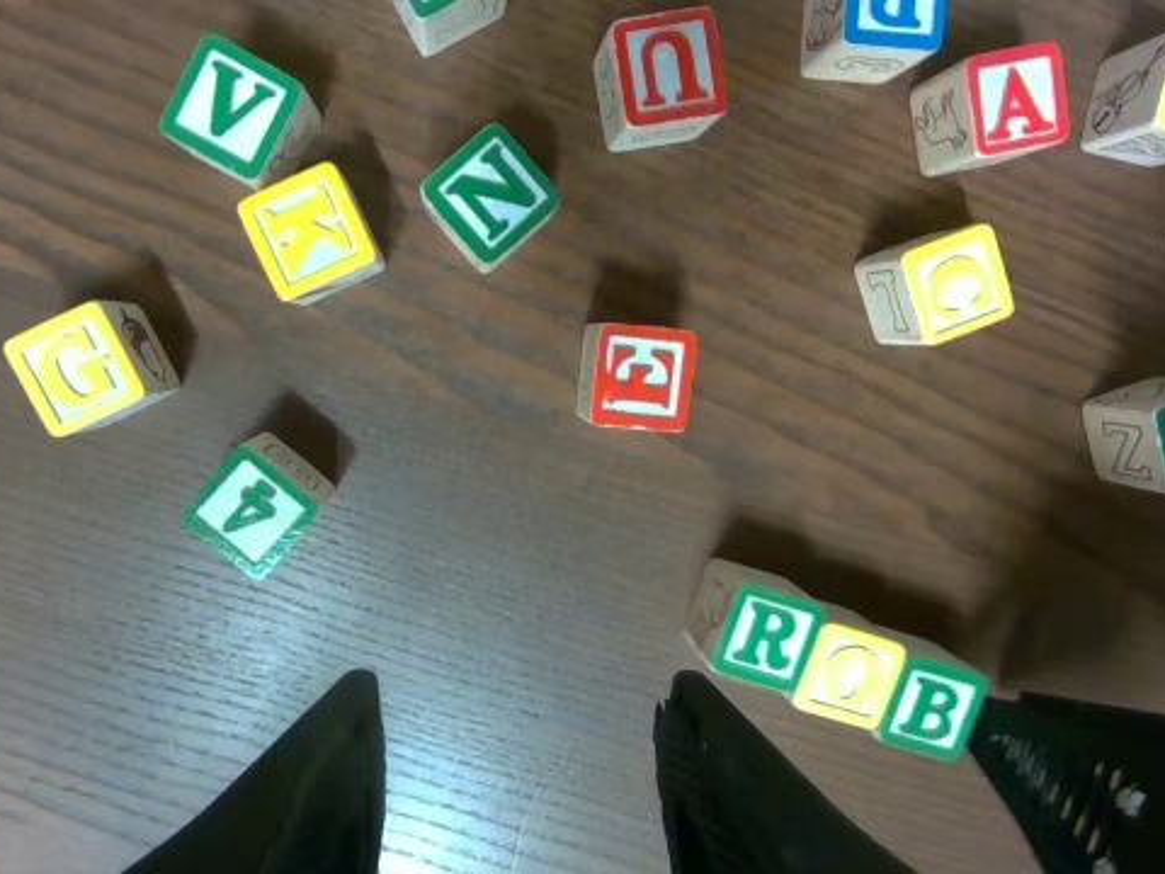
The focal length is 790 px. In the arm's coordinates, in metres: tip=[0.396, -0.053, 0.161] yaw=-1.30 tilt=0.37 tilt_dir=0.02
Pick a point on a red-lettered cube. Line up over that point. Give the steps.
Red-lettered cube: pixel (637, 355)
Spot straight below the gripper: (464, 490)
Offset right in the image: about 0.049 m
Offset up in the image: about 0.046 m
Image right, in the arm's axes = (cos(yaw), sin(yaw)) = (cos(-1.30), sin(-1.30)) = (0.267, -0.964)
Image up, in the arm's axes = (-sin(yaw), cos(yaw)) = (0.964, 0.267)
Move = offset right * image right + offset up * image up = 0.049 * (0.267, -0.964) + 0.046 * (0.964, 0.267) = (0.057, -0.035) m
New position = tip + move = (0.396, -0.053) + (0.057, -0.035) = (0.453, -0.088) m
Length of the move = sqrt(0.057^2 + (-0.035)^2) = 0.067 m
Lined up already (within 0.02 m)? 0.067 >= 0.02, so no
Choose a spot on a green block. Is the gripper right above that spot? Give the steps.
Green block: pixel (491, 195)
Spot straight below the gripper: (464, 490)
Offset right in the image: about 0.006 m
Offset up in the image: about 0.090 m
Image right, in the arm's axes = (cos(yaw), sin(yaw)) = (cos(-1.30), sin(-1.30)) = (0.267, -0.964)
Image up, in the arm's axes = (-sin(yaw), cos(yaw)) = (0.964, 0.267)
Move = offset right * image right + offset up * image up = 0.006 * (0.267, -0.964) + 0.090 * (0.964, 0.267) = (0.088, 0.018) m
New position = tip + move = (0.396, -0.053) + (0.088, 0.018) = (0.484, -0.035) m
Length of the move = sqrt(0.088^2 + 0.018^2) = 0.090 m
Lined up (within 0.02 m)? 0.090 >= 0.02, so no
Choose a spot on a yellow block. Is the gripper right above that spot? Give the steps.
Yellow block: pixel (853, 676)
Spot straight below the gripper: (464, 490)
Offset right in the image: about 0.122 m
Offset up in the image: about -0.055 m
Image right, in the arm's axes = (cos(yaw), sin(yaw)) = (cos(-1.30), sin(-1.30)) = (0.267, -0.964)
Image up, in the arm's axes = (-sin(yaw), cos(yaw)) = (0.964, 0.267)
Move = offset right * image right + offset up * image up = 0.122 * (0.267, -0.964) + (-0.055) * (0.964, 0.267) = (-0.020, -0.132) m
New position = tip + move = (0.396, -0.053) + (-0.020, -0.132) = (0.376, -0.185) m
Length of the move = sqrt((-0.020)^2 + (-0.132)^2) = 0.134 m
Lined up (within 0.02 m)? 0.134 >= 0.02, so no
